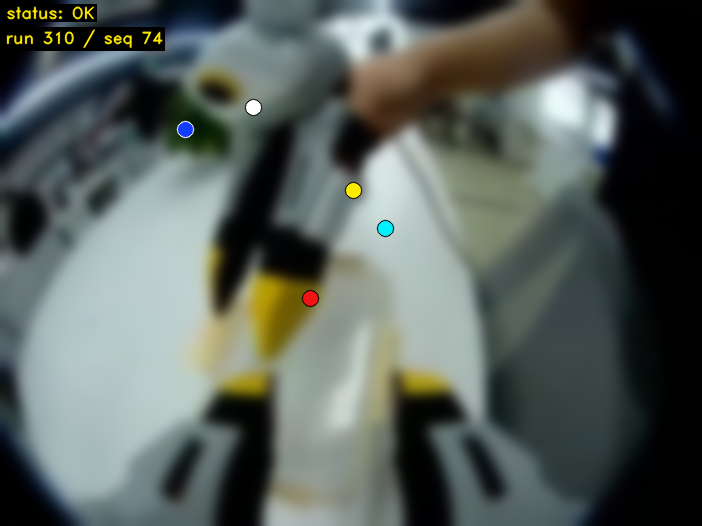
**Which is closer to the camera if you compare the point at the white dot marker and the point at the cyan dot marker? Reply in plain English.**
The point at the white dot marker, by the look of it.

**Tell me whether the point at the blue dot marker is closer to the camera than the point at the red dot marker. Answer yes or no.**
No.

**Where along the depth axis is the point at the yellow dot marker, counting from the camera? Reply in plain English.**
About 10.1cm from the camera.

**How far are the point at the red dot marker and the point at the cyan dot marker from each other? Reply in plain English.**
I'd say 24.1cm.

